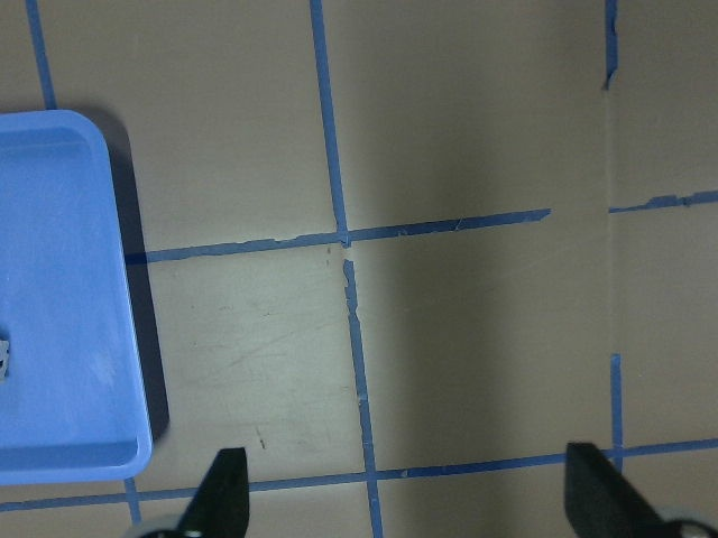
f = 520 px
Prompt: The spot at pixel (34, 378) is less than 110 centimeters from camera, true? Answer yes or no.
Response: Yes

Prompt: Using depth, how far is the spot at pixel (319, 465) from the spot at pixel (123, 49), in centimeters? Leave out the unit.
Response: 41.9

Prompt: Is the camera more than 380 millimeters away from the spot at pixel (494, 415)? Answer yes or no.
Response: Yes

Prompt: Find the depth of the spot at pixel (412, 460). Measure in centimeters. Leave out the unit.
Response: 50.9

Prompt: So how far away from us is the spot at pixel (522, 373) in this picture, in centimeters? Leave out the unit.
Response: 49.1

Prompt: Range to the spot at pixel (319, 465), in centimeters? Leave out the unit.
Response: 51.1

